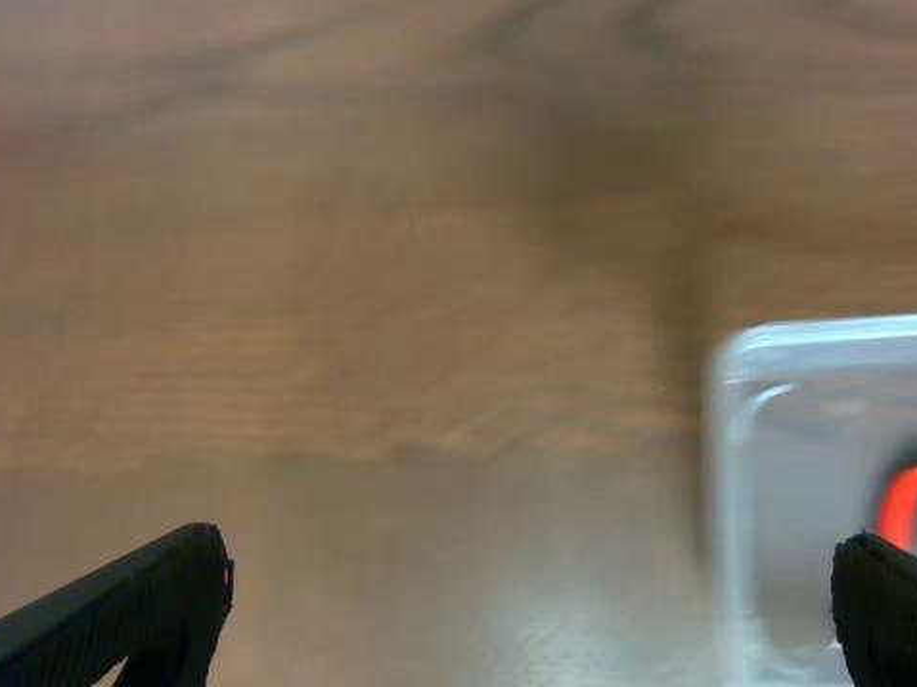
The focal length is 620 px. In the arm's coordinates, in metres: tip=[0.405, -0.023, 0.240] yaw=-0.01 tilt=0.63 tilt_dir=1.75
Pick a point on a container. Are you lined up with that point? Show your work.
Container: at (845, 397)
Going straight down, the gripper lands at: (593, 480)
Error right in the picture ~ 0.133 m
Error up in the picture ~ 0.044 m
Picture right, in the arm's axes = (cos(yaw), sin(yaw)) = (cos(-0.01), sin(-0.01)) = (1.000, -0.010)
Picture up, in the arm's axes = (-sin(yaw), cos(yaw)) = (0.010, 1.000)
Move = error right * picture right + error up * picture up = 0.133 * (1.000, -0.010) + 0.044 * (0.010, 1.000) = (0.133, 0.043) m
Target = tip + move = (0.405, -0.023) + (0.133, 0.043) = (0.538, 0.020) m
Distance to move = sqrt(0.133**2 + 0.043**2) = 0.140 m
Lined up (within 0.02 m)? 0.140 >= 0.02, so no
